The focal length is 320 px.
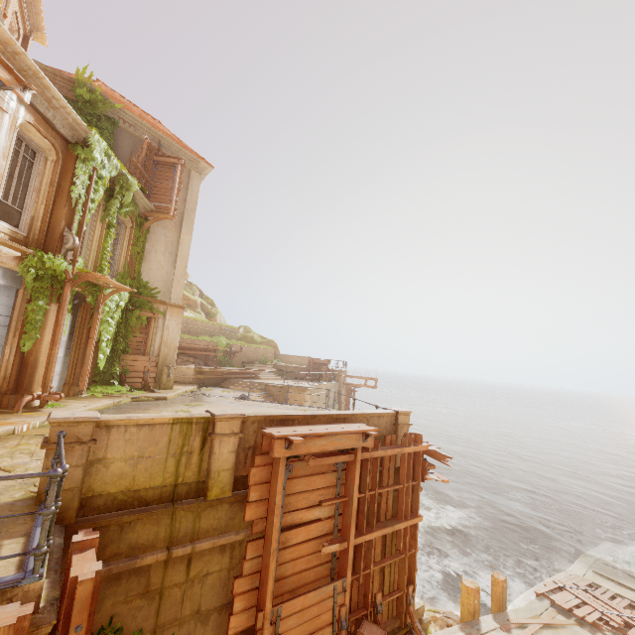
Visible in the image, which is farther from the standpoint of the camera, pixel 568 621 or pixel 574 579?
pixel 574 579

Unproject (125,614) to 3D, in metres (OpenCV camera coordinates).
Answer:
(-2.97, 4.59, 4.91)

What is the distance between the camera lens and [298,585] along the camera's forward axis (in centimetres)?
655

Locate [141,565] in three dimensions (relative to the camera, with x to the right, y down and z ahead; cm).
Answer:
(-276, 388, 497)

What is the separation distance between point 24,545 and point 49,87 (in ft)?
36.3

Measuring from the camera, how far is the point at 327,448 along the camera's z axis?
6.66 metres

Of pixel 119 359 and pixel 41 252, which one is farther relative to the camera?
pixel 119 359

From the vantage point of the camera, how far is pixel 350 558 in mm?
7031

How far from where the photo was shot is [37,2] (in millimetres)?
14055

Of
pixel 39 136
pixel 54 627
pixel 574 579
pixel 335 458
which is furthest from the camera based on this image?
pixel 574 579

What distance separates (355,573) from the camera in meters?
7.36

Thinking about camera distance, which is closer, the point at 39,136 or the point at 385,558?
the point at 385,558

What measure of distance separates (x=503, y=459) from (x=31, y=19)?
182ft

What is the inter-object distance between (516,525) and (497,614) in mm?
15724

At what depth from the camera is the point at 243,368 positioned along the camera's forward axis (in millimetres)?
26625

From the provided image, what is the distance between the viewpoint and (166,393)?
15.1m

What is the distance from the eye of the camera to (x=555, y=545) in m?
20.2

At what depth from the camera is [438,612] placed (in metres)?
10.5

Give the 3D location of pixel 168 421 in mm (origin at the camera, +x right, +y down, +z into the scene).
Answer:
(-2585, 1795, 5496)

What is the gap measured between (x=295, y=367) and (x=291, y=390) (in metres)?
9.26

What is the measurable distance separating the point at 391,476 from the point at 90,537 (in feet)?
22.2

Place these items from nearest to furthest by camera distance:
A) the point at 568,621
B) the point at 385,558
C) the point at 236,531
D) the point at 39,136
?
the point at 236,531
the point at 385,558
the point at 39,136
the point at 568,621

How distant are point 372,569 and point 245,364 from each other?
2137 centimetres
